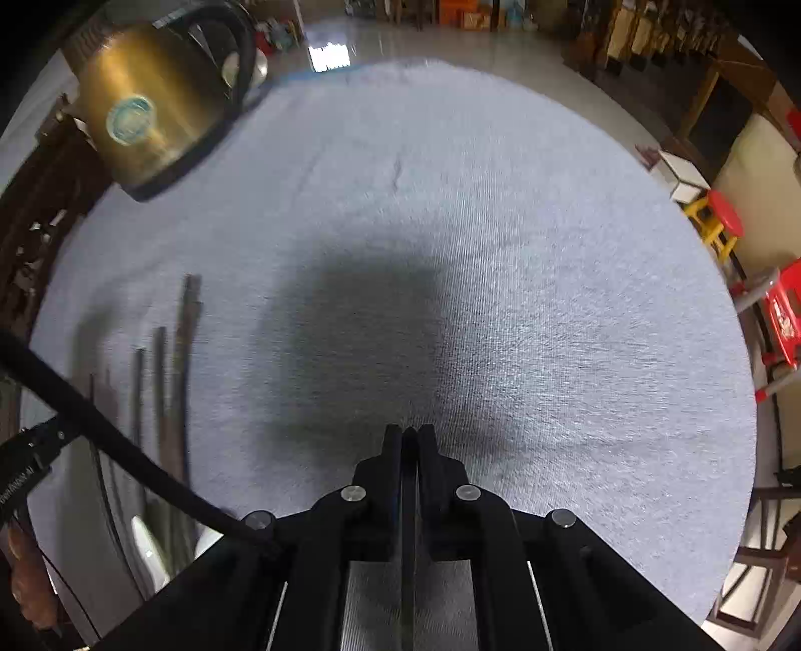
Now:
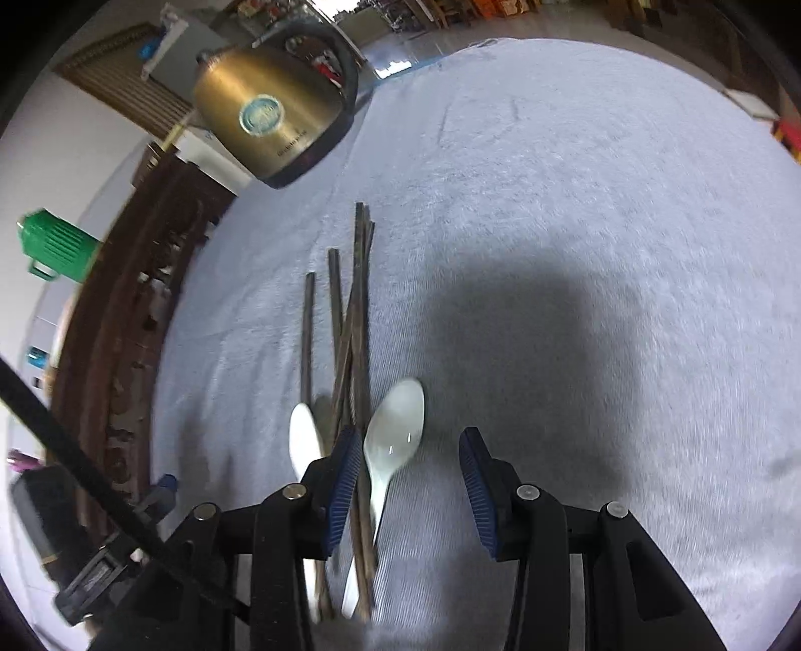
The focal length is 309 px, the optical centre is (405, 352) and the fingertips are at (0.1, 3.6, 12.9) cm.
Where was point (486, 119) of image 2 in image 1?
[360, 178]
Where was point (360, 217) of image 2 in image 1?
[186, 299]
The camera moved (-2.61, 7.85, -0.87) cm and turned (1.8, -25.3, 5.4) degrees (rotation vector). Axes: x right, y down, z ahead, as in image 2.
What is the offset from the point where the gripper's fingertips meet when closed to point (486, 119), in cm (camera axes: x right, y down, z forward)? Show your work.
In image 1: (360, 178)
Lens distortion: too large to triangulate
Depth ≈ 19.0 cm
Right of the camera ≈ 6.6 cm
Down from the camera ≈ -18.9 cm
Offset = (right, down, depth) − fingertips = (6.6, -18.9, 19.0) − (0.1, 3.6, 12.9) = (6.5, -22.5, 6.1) cm
Between the fingers? no
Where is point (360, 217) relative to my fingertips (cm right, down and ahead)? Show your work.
In image 1: (186, 299)
Lens distortion: large, but it has little effect on this depth
Without the rotation = (186, 299) rotated by (-1.8, 25.3, -5.4) degrees = (348, 329)
Disparity in y = 329 − 217 = 112 px
Pixels from centre = 329 − 352 = -23 px
Depth = (focal length × move down − pixels from centre × move ahead) / disparity = (309 × 7.85 − (-23) × (-0.87)) / 112 = (2425.65 − 20.01) / 112 = 2405.64 / 112 = 21.5 cm
Right of the camera ≈ -3.4 cm
Down from the camera ≈ -10.2 cm
Offset = (right, down, depth) − fingertips = (-3.4, -10.2, 21.5) − (0.1, 3.6, 12.9) = (-3.5, -13.8, 8.6) cm
Between the fingers? no
